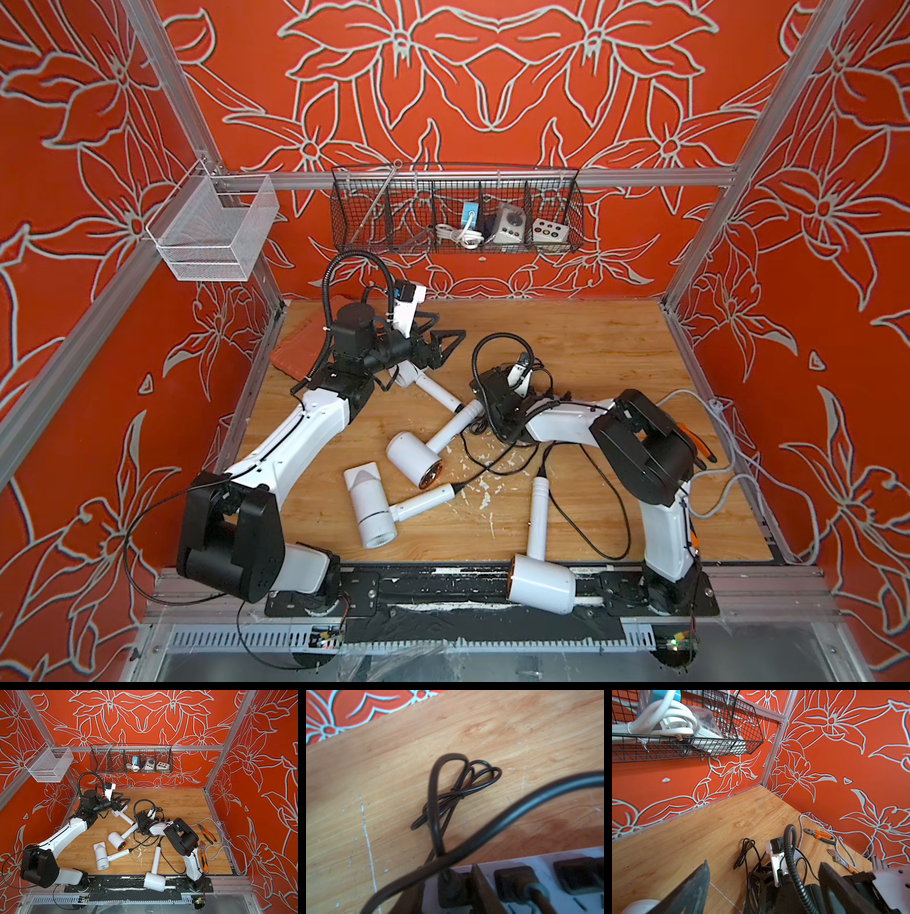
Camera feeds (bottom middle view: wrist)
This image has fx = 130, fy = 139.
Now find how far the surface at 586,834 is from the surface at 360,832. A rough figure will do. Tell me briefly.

Best guess: 23cm.

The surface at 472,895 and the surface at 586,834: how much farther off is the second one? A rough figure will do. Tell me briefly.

My estimate is 4cm.

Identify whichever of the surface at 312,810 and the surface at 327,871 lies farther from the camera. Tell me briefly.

The surface at 312,810 is the more distant one.

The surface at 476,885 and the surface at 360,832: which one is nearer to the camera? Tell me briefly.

The surface at 476,885 is nearer the lens.

